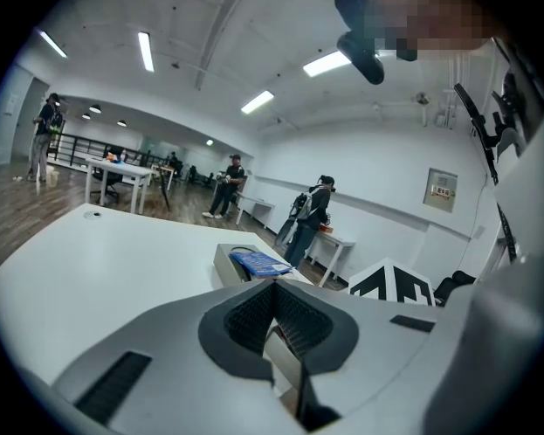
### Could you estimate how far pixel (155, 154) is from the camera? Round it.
Maybe 389 cm.

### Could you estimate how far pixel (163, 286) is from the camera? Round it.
Maybe 19 cm.

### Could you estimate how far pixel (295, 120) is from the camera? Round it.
Maybe 284 cm.

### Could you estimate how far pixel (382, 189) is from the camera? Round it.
Maybe 165 cm.

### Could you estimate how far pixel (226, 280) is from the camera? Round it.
Maybe 26 cm.

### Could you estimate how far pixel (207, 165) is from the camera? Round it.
Maybe 527 cm.

